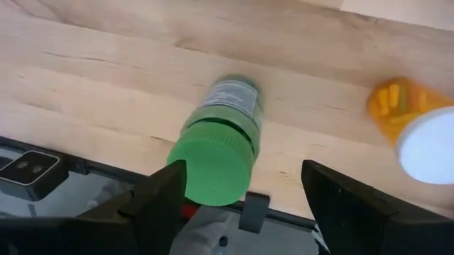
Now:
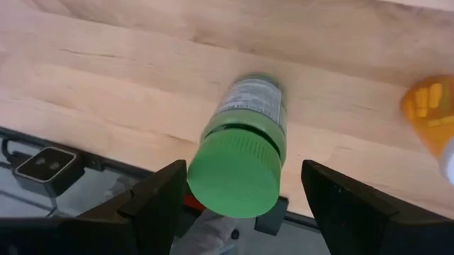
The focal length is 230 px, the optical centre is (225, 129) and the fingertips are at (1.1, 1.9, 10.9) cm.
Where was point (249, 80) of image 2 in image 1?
[227, 81]
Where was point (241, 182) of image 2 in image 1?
[217, 170]
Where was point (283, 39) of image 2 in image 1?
[259, 44]
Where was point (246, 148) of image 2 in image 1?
[221, 140]
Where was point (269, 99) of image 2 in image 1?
[245, 97]
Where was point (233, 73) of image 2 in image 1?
[213, 75]
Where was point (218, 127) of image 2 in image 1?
[196, 121]
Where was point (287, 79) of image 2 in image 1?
[264, 81]
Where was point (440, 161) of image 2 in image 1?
[396, 153]
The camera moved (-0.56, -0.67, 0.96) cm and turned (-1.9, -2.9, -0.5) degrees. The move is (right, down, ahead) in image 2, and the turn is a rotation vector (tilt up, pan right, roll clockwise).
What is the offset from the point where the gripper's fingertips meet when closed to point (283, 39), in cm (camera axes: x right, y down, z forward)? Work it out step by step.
Match in image 1: (259, 44)
Lens distortion: small
Without the rotation = (259, 44) rotated by (1.9, 2.9, 0.5) degrees = (272, 35)
Disparity in x = 272 − 283 = -11 px
Pixels from centre = 272 − 225 = 47 px
Depth = (focal length × move right − pixels from centre × move ahead) / disparity = (230 × (-0.56) − 47 × 0.96) / (-11) = (-128.8 − 45.12) / (-11) = -173.92 / (-11) = 15.8 cm
Right of the camera = (x − centre x) × depth / focal length = (283 − 225) × 15.8 / 230 = 4.0 cm
Down from the camera = (y − centre y) × depth / focal length = (39 − 129) × 15.8 / 230 = -6.2 cm
Offset = (right, down, depth) − fingertips = (4.0, -6.2, 15.8) − (1.1, 1.9, 10.9) = (2.9, -8.1, 4.9) cm
Between the fingers? no
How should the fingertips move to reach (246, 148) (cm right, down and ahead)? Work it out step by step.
Match in image 1: (221, 140)
Lens distortion: small
Without the rotation = (221, 140) rotated by (1.9, 2.9, 0.5) degrees = (233, 132)
Disparity in y = 132 − 148 = -16 px
Pixels from centre = 132 − 129 = 3 px
Depth = (focal length × move down − pixels from centre × move ahead) / disparity = (230 × (-0.67) − 3 × 0.96) / (-16) = (-154.1 − 2.88) / (-16) = -156.98 / (-16) = 9.8 cm
Right of the camera = (x − centre x) × depth / focal length = (246 − 225) × 9.8 / 230 = 0.9 cm
Down from the camera = (y − centre y) × depth / focal length = (148 − 129) × 9.8 / 230 = 0.8 cm
Offset = (right, down, depth) − fingertips = (0.9, 0.8, 9.8) − (1.1, 1.9, 10.9) = (-0.2, -1.1, -1.1) cm
Between the fingers? maybe
